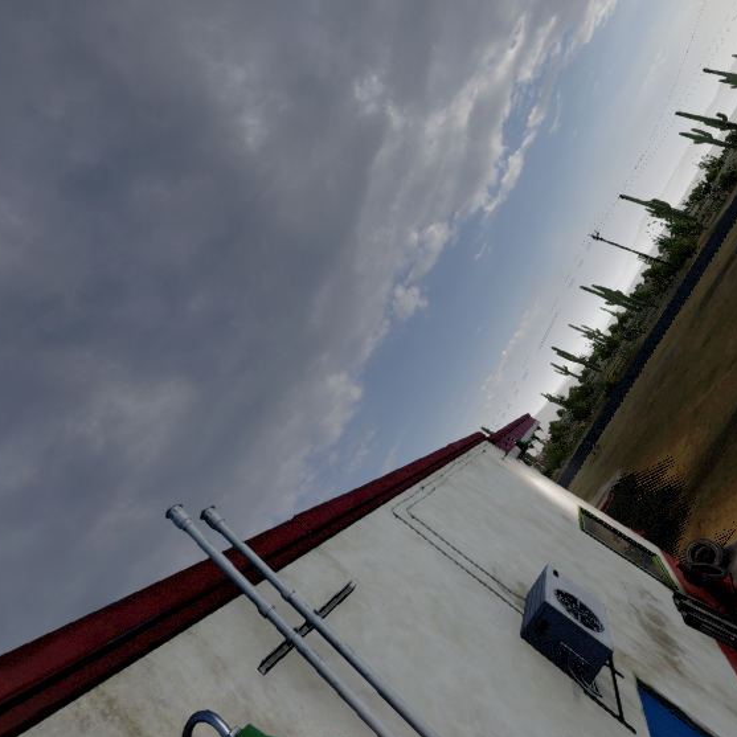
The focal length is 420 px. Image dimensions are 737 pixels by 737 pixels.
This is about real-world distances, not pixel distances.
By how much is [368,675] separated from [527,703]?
1.34m

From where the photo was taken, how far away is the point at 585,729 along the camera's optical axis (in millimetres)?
2917

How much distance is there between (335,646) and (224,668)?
0.61m

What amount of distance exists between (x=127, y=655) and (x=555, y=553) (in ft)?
17.5

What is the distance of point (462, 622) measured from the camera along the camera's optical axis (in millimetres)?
3311

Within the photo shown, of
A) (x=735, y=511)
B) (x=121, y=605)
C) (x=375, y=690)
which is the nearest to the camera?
(x=121, y=605)

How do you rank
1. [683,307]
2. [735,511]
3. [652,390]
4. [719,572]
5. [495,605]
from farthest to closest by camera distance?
[683,307], [652,390], [735,511], [719,572], [495,605]

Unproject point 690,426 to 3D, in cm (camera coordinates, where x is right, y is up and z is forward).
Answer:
(1080, -197, 1448)

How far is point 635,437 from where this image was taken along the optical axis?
20580 millimetres

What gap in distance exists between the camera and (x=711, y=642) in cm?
556

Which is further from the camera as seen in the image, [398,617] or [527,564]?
[527,564]

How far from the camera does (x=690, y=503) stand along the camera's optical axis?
11.1 meters

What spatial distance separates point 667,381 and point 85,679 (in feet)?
80.7

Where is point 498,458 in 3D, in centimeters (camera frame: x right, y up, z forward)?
(281, -196, 928)

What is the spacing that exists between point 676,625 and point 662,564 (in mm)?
2731

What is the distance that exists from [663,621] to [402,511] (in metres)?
3.79

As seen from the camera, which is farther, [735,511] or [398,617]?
[735,511]

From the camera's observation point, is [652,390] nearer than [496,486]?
No

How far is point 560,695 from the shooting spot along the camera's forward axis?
3.11 meters

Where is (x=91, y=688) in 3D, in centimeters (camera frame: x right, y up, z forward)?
(-110, -127, 169)

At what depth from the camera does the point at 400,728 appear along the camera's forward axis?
2227mm

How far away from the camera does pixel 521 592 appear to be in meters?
4.25

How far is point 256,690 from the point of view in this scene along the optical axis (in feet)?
6.65
